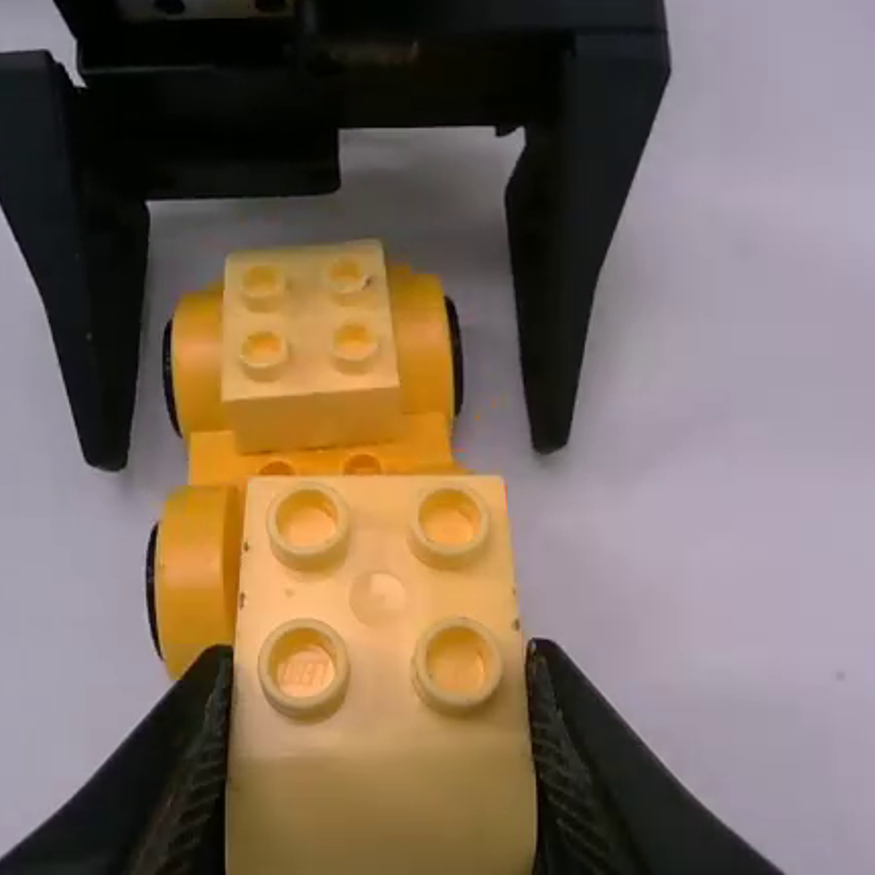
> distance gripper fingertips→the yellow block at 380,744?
That's about 1.1 centimeters.
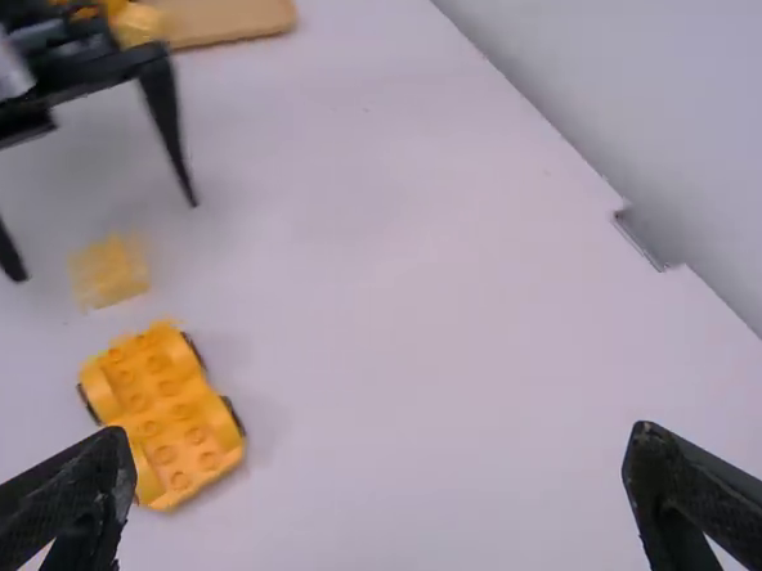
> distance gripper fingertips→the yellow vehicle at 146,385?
That's about 22.5 centimeters.
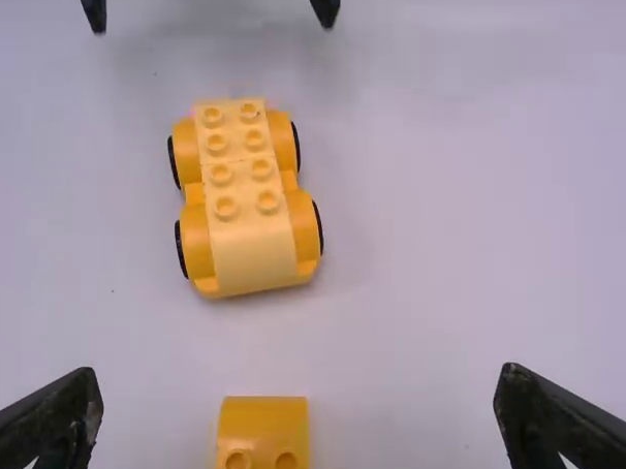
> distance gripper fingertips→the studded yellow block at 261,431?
That's about 5.3 centimeters.
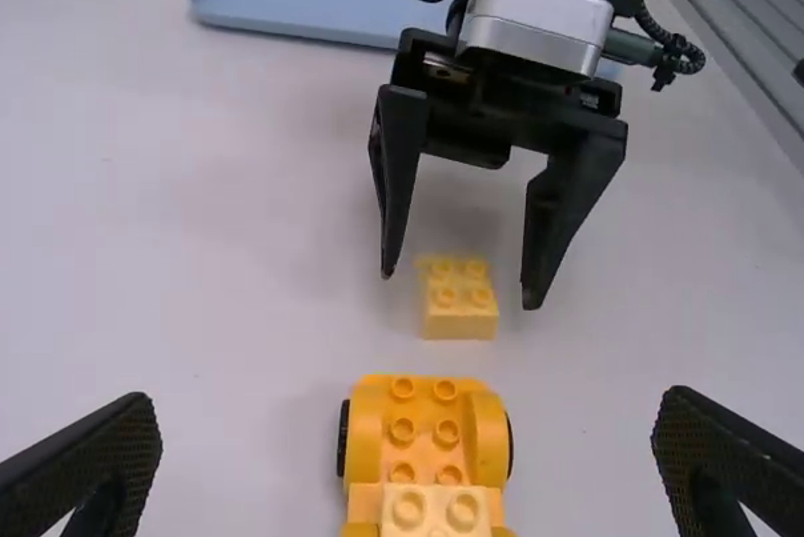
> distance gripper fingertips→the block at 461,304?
That's about 14.1 centimeters.
